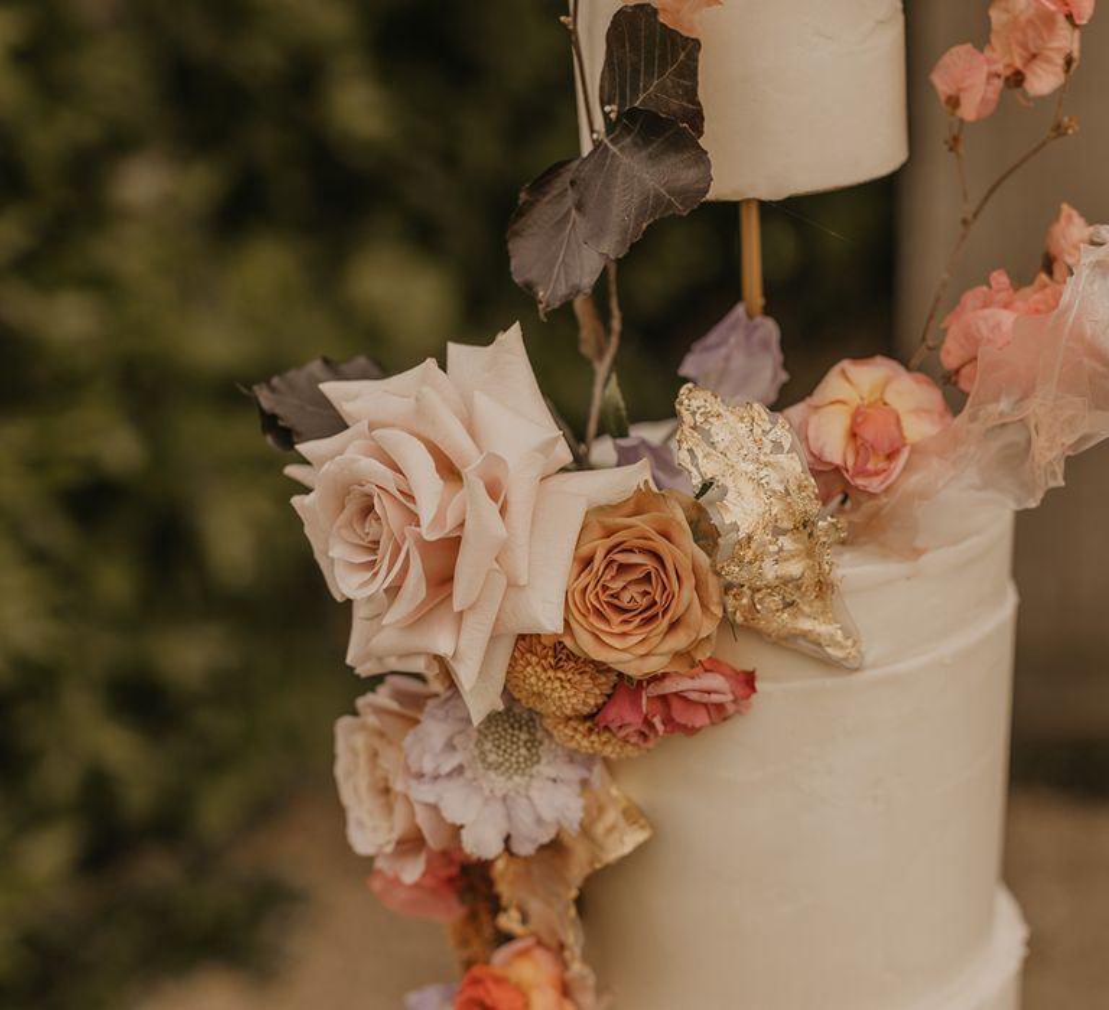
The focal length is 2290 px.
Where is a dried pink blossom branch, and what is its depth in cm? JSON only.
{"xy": [986, 196], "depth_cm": 67.5}
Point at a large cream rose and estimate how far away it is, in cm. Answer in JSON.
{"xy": [449, 514], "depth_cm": 59.7}
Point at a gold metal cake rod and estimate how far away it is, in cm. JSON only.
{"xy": [751, 257], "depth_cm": 69.4}
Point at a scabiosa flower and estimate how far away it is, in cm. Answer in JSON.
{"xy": [496, 776], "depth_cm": 65.3}
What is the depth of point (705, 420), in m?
0.62
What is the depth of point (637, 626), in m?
0.62
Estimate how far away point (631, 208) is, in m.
0.61
